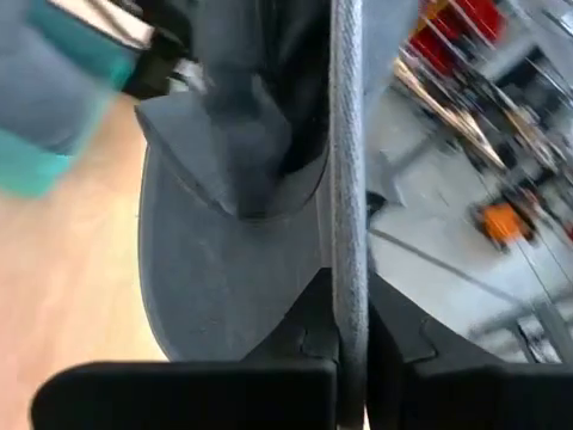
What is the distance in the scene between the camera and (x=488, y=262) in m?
3.635

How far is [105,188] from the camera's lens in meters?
0.387

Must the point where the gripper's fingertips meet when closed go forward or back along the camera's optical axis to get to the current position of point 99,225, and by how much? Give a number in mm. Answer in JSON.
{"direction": "forward", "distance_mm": 252}

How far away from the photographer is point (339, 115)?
0.079 m

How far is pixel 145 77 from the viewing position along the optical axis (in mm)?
478

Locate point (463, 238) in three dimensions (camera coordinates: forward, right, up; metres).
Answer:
(3.573, 1.685, -0.222)

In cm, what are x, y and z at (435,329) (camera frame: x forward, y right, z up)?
(6.7, 2.7, -2.0)

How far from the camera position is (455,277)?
2954mm

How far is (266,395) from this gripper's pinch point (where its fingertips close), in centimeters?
7.6

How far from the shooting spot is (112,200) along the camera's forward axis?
15.15 inches

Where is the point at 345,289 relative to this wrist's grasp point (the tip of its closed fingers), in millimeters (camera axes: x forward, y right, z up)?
(-34, -4, 5)

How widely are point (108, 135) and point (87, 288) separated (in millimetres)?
186

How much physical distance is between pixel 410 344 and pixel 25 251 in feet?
1.089

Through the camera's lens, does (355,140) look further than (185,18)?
No

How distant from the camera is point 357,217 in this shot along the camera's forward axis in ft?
0.251

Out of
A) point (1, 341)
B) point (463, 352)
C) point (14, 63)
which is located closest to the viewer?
point (463, 352)

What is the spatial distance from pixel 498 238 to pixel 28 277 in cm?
443.1

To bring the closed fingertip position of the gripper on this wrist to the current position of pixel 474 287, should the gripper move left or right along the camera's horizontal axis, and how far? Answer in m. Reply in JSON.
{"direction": "right", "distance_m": 1.535}

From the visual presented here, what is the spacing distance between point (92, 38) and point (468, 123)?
270.5 cm

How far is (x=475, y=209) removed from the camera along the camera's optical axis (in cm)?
422.4

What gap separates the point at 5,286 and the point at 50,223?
0.064 m

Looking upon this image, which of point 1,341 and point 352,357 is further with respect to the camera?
point 1,341

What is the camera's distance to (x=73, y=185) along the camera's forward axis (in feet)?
1.203

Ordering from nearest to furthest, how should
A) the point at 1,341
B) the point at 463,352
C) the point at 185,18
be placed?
the point at 463,352 → the point at 1,341 → the point at 185,18

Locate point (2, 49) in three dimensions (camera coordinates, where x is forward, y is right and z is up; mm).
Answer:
(312, -223, 130)

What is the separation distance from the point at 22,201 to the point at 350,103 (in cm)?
34.2

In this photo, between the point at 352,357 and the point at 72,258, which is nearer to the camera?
the point at 352,357
